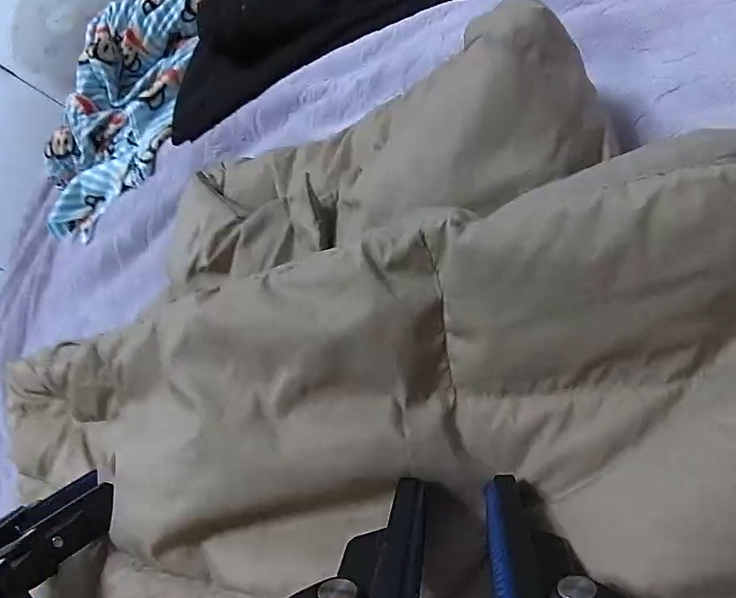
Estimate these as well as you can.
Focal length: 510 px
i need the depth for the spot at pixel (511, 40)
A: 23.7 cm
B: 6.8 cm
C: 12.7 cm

C

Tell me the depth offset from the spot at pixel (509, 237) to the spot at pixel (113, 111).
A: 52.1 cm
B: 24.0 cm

A

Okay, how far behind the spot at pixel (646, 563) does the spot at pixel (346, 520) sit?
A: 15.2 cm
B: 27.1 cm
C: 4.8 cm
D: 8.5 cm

C

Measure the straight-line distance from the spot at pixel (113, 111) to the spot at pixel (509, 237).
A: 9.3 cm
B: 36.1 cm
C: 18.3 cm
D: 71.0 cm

D

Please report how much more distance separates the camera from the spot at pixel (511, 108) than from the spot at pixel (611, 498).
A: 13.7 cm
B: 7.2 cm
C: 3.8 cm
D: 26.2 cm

C

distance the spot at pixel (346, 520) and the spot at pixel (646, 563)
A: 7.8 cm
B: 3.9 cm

A

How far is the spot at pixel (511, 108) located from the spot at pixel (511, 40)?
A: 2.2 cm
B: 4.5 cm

A

